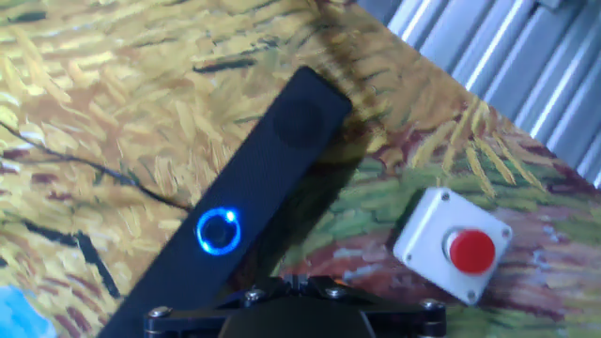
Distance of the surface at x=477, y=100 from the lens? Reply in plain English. Around 41.8 cm.
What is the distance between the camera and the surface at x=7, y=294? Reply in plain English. That's 39.0 cm.
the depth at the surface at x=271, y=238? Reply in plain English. About 40.2 cm from the camera.
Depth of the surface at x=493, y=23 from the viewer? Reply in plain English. Depth: 42.3 cm.
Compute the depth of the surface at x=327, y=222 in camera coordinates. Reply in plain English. Its depth is about 40.5 cm.
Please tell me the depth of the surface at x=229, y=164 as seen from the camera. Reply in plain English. About 35.1 cm.
